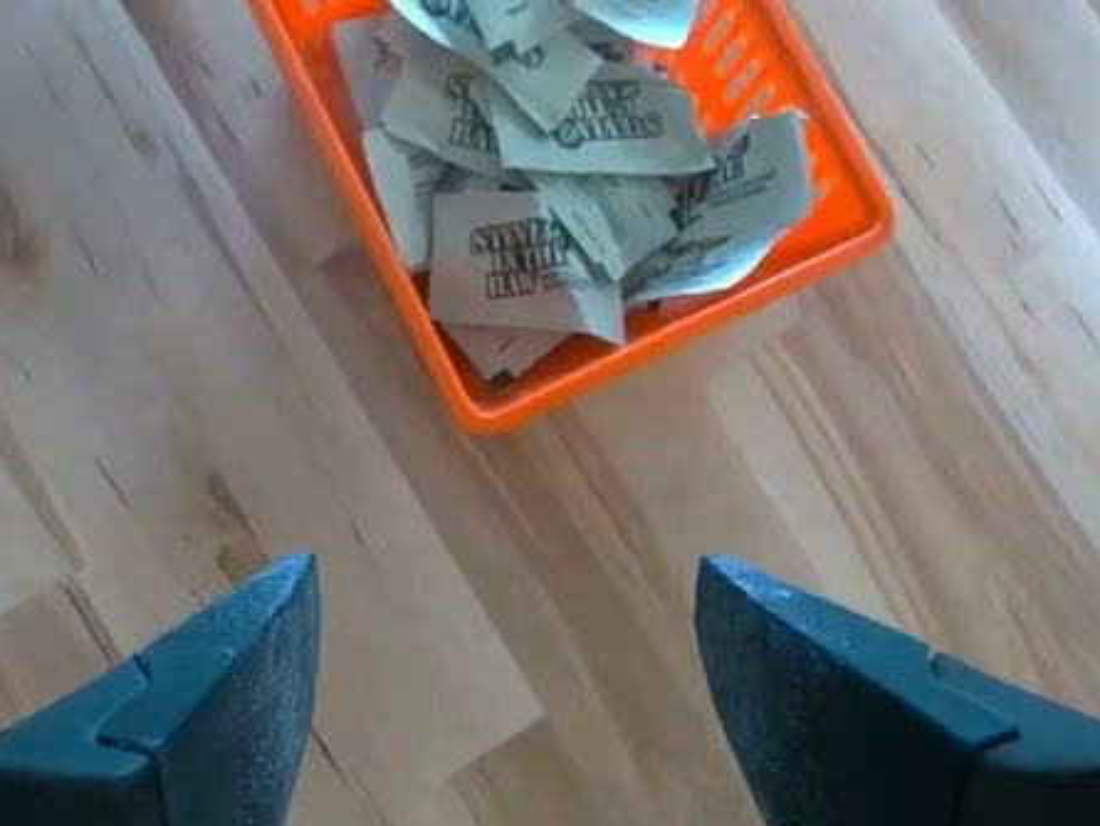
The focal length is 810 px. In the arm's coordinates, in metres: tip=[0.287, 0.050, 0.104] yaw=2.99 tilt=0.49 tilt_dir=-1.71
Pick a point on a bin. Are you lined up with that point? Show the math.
Bin: pixel (826, 184)
Spot straight below the gripper: (482, 568)
Error right in the image ~ 0.081 m
Error up in the image ~ 0.091 m
Image right, in the arm's axes = (cos(yaw), sin(yaw)) = (cos(2.99), sin(2.99)) = (-0.989, 0.151)
Image up, in the arm's axes = (-sin(yaw), cos(yaw)) = (-0.151, -0.989)
Move = error right * image right + error up * image up = 0.081 * (-0.989, 0.151) + 0.091 * (-0.151, -0.989) = (-0.094, -0.078) m
Goal = tip + move = (0.287, 0.050) + (-0.094, -0.078) = (0.193, -0.028) m
Length of the move = sqrt((-0.094)**2 + (-0.078)**2) = 0.122 m
Lined up (within 0.02 m)? 0.122 >= 0.02, so no
